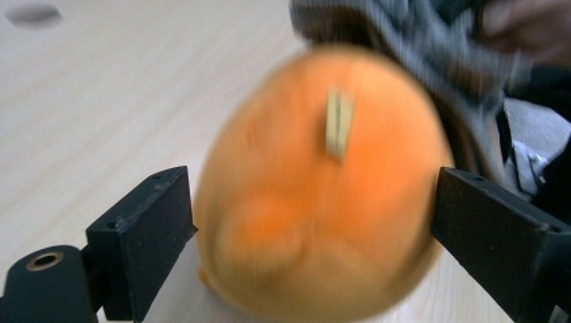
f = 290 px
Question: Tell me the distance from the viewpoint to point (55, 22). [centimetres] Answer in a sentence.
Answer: The z-distance from the camera to point (55, 22) is 33.0 centimetres.

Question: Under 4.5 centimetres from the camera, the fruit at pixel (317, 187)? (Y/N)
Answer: N

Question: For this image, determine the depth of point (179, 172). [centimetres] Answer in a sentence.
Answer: Measured from the camera, point (179, 172) is 9.1 centimetres away.

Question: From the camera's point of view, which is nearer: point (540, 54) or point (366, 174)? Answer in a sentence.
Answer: Looking at point (540, 54) and point (366, 174), what sits nearer the lens is point (366, 174).

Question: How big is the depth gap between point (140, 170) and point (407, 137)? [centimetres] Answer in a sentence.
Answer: From the camera, point (140, 170) is more distant than point (407, 137) by 10.6 centimetres.

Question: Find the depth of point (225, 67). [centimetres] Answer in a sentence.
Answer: Point (225, 67) appears at a camera distance of 30.7 centimetres.

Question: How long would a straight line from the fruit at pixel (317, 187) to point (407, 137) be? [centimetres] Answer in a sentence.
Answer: Measured point to point, the fruit at pixel (317, 187) and point (407, 137) are 3.7 centimetres apart.

